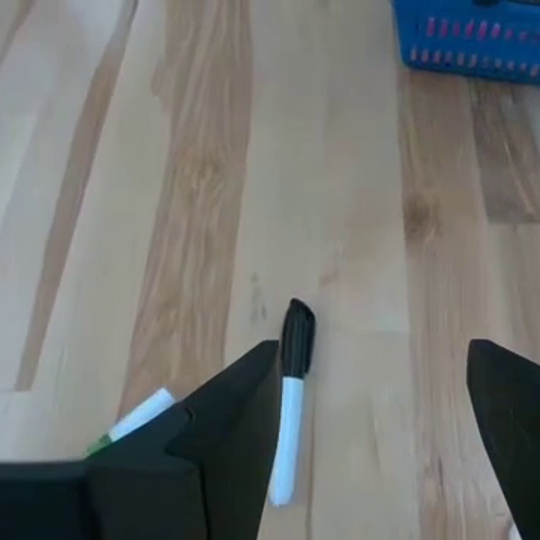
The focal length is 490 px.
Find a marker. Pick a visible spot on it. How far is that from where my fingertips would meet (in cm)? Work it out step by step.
Where the fingertips would meet: at (376, 355), depth ≈ 10.9 cm
Marker: at (299, 320), depth ≈ 22.4 cm
Ahead = object depth - fingertip depth = 22.4 - 10.9 = 11.5 cm
Right of the fingertips ≈ -2.4 cm
Down from the fingertips ≈ 0.3 cm
Straight-line distance = √(ahead² + right² + down²) = √(11.5² + (-2.4)² + 0.3²) = 11.8 cm
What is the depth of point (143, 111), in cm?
29.6
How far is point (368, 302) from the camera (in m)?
0.237
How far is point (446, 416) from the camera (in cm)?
21.3
